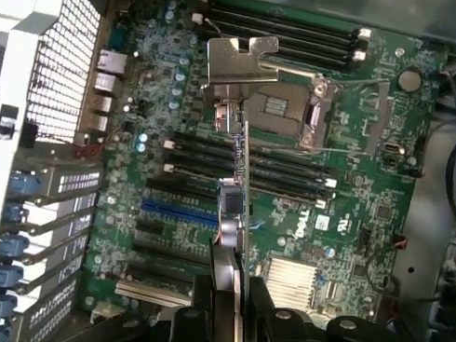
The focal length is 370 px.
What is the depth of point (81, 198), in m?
0.302
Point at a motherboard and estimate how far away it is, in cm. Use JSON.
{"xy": [149, 247], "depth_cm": 34.0}
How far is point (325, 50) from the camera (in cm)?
33.0
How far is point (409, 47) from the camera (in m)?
0.329
